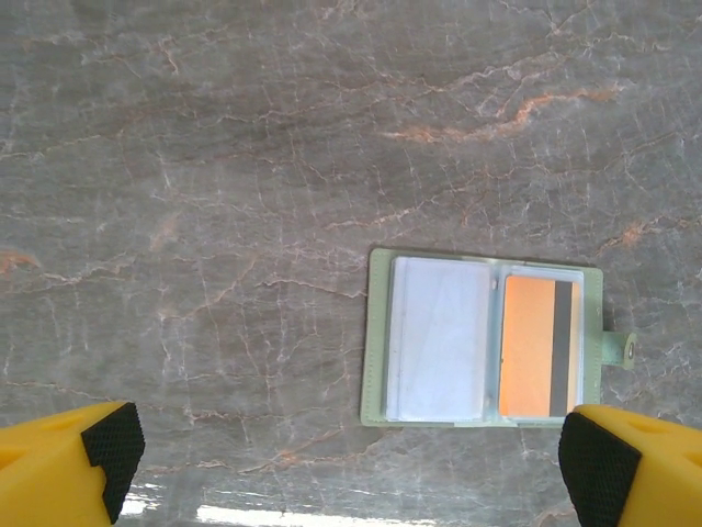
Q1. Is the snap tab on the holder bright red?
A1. No, it's green.

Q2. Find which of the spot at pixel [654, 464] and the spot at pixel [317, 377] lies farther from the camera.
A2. the spot at pixel [317, 377]

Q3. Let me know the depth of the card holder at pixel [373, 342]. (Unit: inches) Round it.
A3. 10 inches

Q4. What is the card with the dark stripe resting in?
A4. The right side of the open holder.

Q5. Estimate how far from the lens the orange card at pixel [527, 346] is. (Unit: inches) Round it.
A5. 11 inches

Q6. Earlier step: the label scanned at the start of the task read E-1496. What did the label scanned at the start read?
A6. E-1496

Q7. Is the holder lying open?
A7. Yes, it's open.

